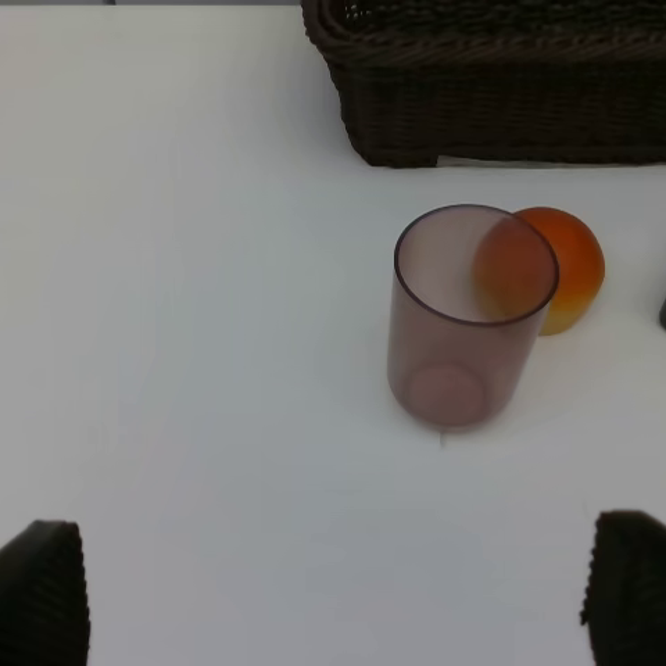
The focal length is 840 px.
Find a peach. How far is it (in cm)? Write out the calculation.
Location: (577, 264)
Endpoints: (555, 208), (577, 320)
Apparent span = √((577 − 555)² + (320 − 208)²) = 114 px
True span ≈ 6.1 cm
Distance = focal length × true span / apparent span = 840 × 6.1 / 114 = 44.9 cm
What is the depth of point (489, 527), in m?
0.397
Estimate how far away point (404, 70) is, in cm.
45.1
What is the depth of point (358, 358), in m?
0.454
